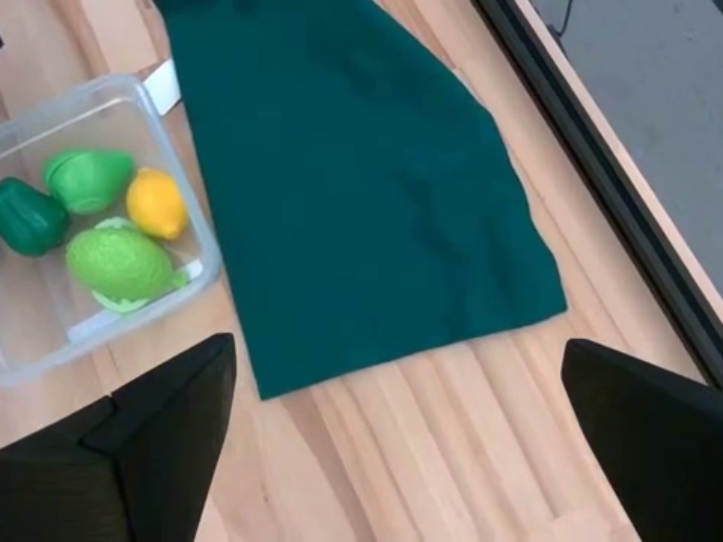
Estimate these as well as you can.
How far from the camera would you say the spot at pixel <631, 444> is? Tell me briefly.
8.7 cm.
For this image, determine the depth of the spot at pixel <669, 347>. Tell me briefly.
Close to 34.5 cm.
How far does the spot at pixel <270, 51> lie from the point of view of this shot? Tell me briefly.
39.4 cm.
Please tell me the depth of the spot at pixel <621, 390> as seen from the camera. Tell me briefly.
Roughly 9.0 cm.
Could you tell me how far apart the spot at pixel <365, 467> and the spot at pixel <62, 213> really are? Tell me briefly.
It's about 28.1 cm.
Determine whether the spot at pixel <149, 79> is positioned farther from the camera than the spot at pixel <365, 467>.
yes
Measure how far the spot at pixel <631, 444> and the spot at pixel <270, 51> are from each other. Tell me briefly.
Estimated: 38.9 cm.
